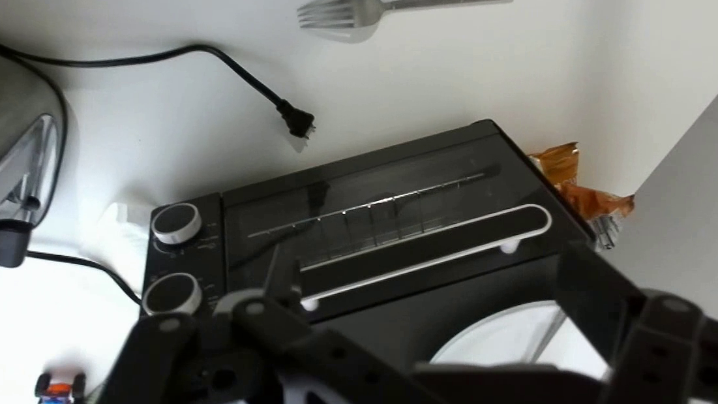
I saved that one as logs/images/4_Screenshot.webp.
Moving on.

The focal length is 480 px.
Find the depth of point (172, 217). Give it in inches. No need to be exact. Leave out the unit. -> 17
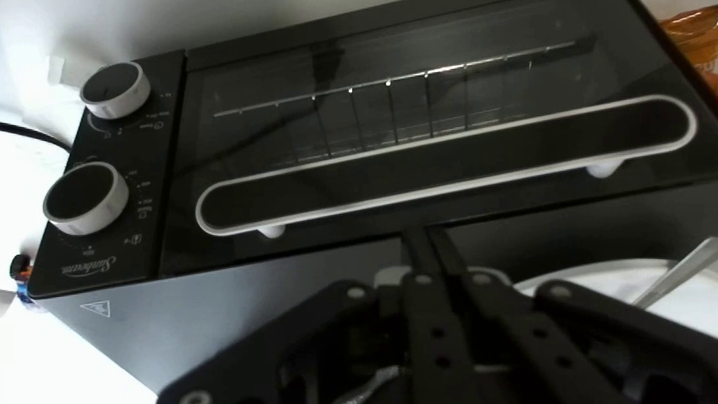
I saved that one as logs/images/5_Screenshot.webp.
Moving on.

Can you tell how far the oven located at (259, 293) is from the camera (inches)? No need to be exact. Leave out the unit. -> 10
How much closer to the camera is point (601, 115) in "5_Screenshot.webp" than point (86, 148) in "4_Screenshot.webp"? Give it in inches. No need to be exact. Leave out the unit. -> 10
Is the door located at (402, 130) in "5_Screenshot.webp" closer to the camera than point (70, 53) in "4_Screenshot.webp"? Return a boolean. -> true
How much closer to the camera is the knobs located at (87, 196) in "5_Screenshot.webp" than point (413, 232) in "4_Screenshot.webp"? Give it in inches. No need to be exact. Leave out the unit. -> 6
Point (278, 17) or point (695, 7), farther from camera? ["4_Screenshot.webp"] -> point (695, 7)
